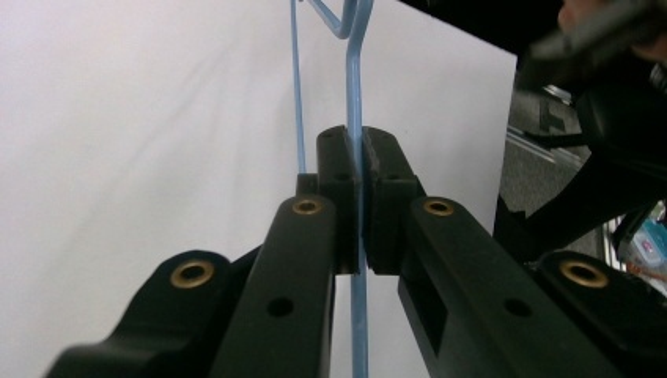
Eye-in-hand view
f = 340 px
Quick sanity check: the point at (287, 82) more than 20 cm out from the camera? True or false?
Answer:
true
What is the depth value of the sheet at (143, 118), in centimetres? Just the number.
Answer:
27.8
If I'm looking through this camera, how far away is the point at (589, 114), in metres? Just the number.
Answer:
0.345
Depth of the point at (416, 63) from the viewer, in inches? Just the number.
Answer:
15.7
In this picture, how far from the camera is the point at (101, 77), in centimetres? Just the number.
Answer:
28.6
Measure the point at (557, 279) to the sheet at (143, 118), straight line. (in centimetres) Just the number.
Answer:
30.2
